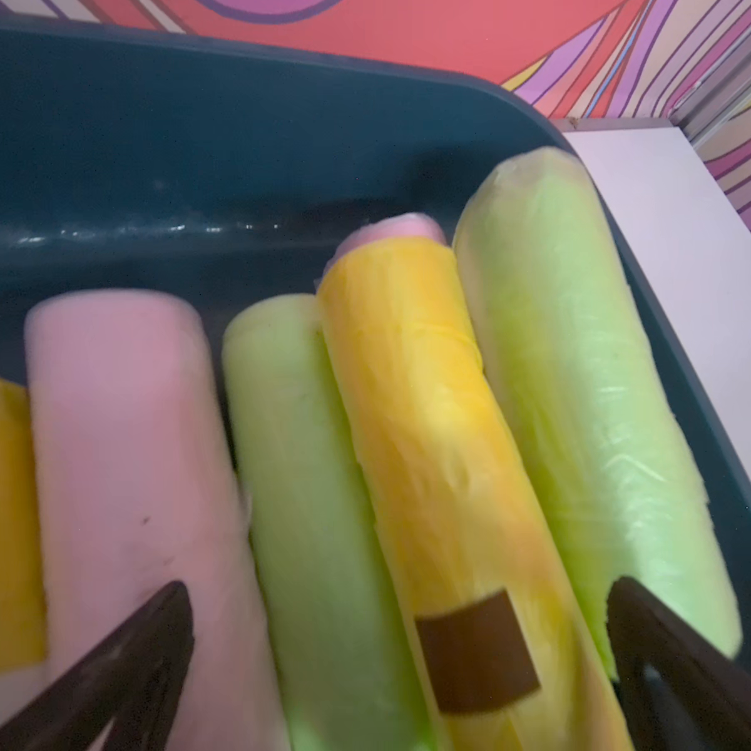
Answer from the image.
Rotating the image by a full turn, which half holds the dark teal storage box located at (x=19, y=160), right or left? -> left
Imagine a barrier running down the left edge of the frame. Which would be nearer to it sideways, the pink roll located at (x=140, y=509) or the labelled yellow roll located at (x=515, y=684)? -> the pink roll
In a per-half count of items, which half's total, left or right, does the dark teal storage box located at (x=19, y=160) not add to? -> right
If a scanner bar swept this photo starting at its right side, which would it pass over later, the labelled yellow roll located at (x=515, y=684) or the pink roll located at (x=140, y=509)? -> the pink roll
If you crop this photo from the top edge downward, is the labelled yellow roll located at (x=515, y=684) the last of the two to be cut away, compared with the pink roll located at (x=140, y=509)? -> yes
